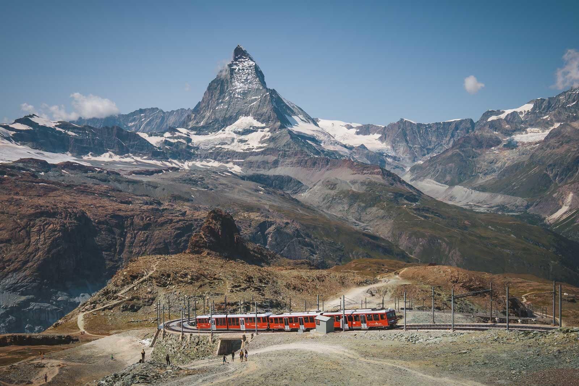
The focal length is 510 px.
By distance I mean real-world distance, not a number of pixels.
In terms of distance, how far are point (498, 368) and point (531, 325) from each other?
92.1ft

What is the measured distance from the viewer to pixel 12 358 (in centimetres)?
7600

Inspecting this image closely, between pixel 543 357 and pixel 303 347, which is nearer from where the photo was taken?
pixel 543 357

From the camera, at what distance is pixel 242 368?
188 feet

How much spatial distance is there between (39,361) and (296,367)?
4172 cm

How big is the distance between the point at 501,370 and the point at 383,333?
77.8 ft

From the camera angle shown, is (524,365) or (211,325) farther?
(211,325)

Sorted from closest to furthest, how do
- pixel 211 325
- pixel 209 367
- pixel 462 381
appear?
pixel 462 381 < pixel 209 367 < pixel 211 325

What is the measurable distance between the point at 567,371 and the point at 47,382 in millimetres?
59737

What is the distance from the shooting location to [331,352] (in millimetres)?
59125

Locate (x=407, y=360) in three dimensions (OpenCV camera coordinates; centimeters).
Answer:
(1234, 1760, 5309)

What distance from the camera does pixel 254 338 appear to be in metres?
75.9

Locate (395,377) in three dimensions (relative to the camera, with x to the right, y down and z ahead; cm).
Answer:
(983, 1711, 4706)

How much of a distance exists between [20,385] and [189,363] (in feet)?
69.2

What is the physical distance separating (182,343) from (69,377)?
16.1m

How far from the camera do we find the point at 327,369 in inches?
2026

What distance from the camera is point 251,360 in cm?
6181

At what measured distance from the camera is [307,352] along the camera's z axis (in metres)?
59.7

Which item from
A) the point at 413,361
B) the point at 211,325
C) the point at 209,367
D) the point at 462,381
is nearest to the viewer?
the point at 462,381

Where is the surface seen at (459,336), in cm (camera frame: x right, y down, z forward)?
(2022, 1714, 6044)

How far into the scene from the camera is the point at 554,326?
67188 millimetres

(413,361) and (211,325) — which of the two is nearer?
(413,361)

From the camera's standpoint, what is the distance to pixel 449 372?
47.4m
